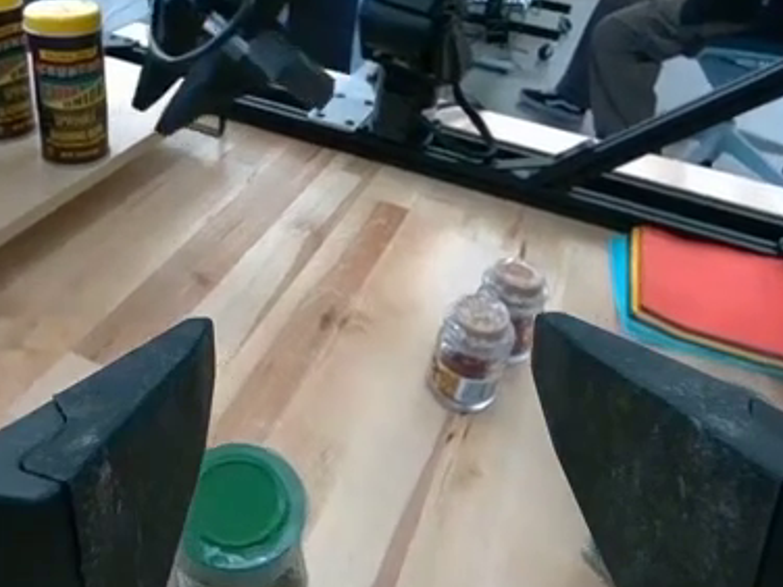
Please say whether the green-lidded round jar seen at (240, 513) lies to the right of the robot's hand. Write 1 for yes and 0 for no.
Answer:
0
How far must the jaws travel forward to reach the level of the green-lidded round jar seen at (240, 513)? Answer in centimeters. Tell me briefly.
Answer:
About 6.8 cm along the axis.
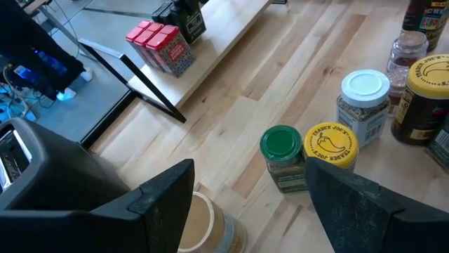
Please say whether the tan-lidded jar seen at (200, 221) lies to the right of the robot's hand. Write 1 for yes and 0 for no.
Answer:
0
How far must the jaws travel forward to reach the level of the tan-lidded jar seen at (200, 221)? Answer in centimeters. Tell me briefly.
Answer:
About 8.5 cm along the axis.
